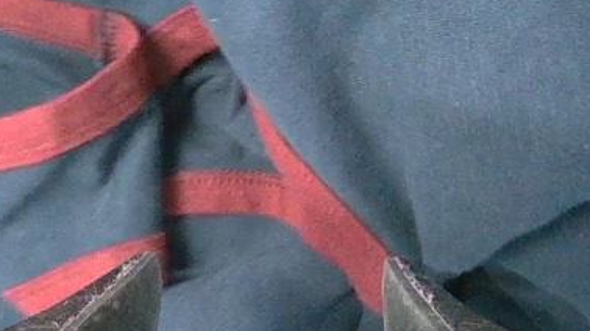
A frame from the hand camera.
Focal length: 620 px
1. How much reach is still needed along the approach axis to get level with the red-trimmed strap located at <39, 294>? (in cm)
2.4 centimeters
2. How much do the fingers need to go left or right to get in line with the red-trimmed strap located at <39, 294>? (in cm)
7.9 centimeters to the left
